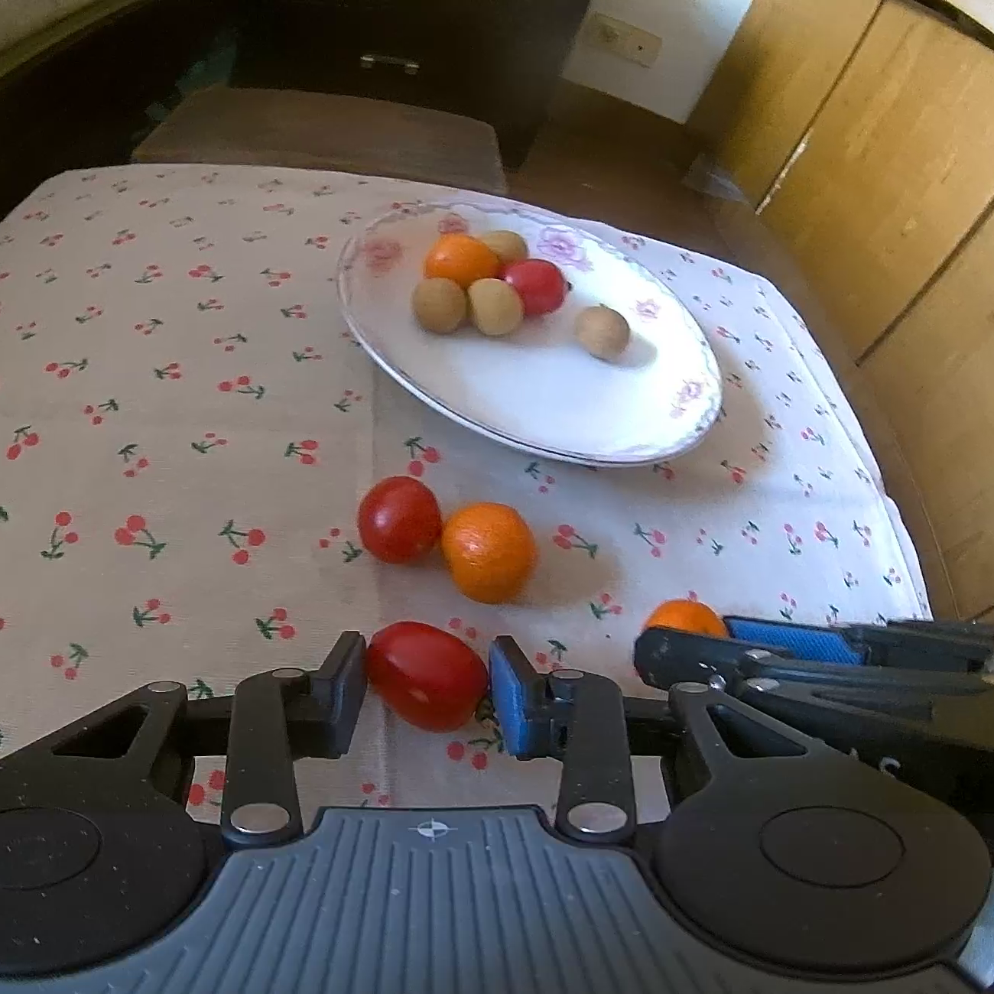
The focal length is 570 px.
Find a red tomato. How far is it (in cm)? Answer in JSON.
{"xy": [427, 675], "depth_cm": 14.3}
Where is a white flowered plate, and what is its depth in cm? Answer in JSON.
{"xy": [557, 398], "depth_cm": 25.0}
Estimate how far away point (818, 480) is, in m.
0.271
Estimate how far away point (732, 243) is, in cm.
96.4
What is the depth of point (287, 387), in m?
0.227
